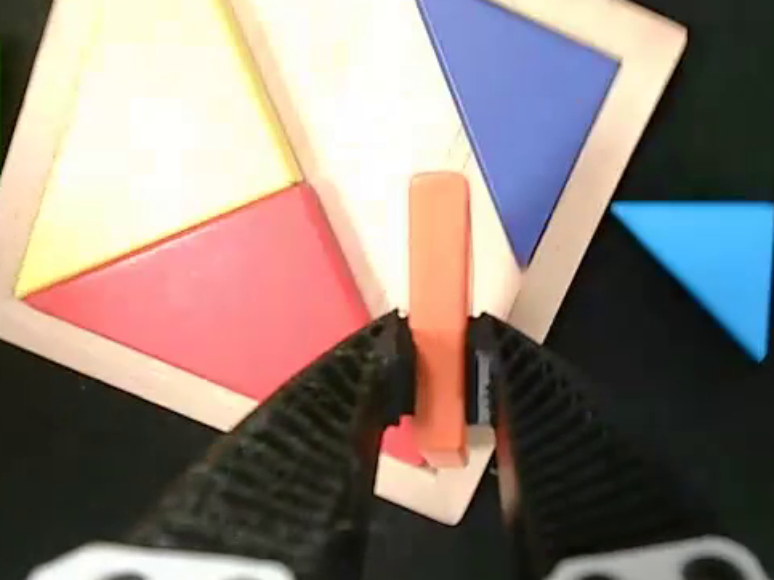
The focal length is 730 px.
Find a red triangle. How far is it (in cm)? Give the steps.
Pixel: (234, 302)
Endpoints: (169, 238), (231, 389)
Size in pixels = sqrt((231 - 169)^2 + (389 - 238)^2) = 163 px
True size ≈ 3.7 cm
Depth = focal length * true size / size in pixels = 730 * 3.7 / 163 = 16.6 cm
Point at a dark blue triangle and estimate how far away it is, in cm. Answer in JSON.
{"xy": [513, 84], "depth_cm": 15.3}
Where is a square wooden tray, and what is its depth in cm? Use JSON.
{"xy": [636, 42], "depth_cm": 15.3}
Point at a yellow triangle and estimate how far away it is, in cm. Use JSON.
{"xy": [170, 140], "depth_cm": 15.9}
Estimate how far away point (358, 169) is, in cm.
16.0
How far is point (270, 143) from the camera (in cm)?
15.9
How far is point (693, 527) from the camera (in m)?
0.085
